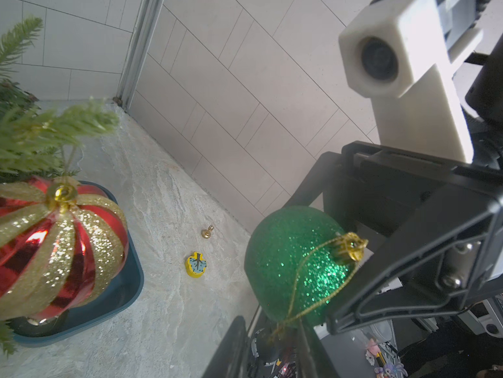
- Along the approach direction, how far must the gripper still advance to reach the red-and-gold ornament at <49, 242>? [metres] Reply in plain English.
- About 0.020 m, forward only.
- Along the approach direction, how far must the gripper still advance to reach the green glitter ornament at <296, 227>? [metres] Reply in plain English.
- About 0.024 m, forward only.
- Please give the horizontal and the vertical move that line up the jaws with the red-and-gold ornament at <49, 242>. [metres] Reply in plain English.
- Shift 0.105 m left and 0.024 m up.
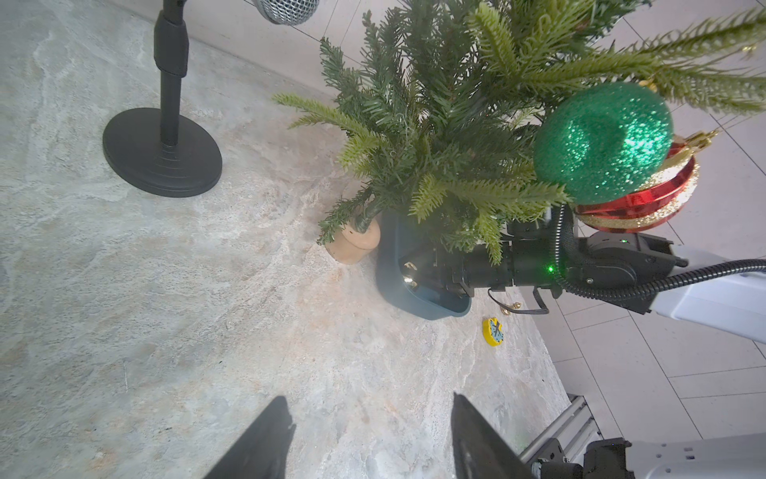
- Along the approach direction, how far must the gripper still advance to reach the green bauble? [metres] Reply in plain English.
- About 0.074 m, forward only.
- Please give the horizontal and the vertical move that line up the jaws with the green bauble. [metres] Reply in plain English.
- Shift 0.110 m right and 0.072 m up.
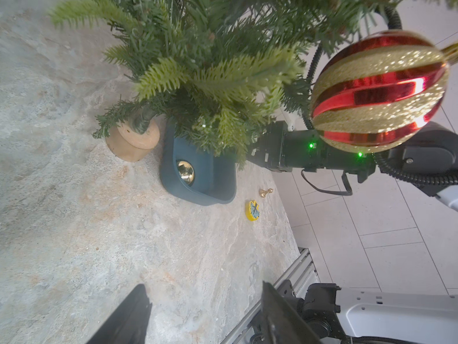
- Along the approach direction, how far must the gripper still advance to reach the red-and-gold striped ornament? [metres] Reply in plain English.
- About 0.068 m, forward only.
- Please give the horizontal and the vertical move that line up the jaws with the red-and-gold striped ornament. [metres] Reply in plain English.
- Shift 0.107 m right and 0.081 m up.
